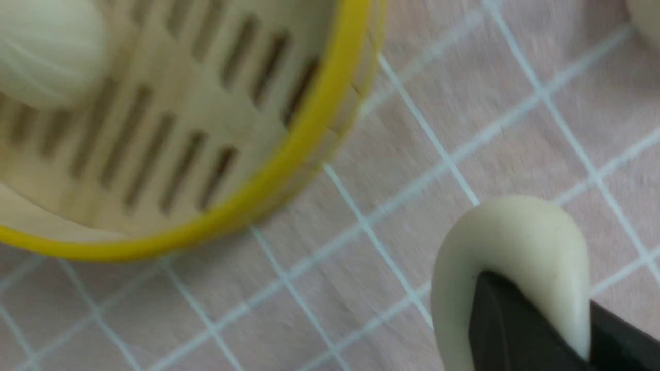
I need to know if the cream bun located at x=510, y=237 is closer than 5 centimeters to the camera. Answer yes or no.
no

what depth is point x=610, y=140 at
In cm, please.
19.5 centimeters

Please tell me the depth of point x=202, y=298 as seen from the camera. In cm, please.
22.1 centimeters

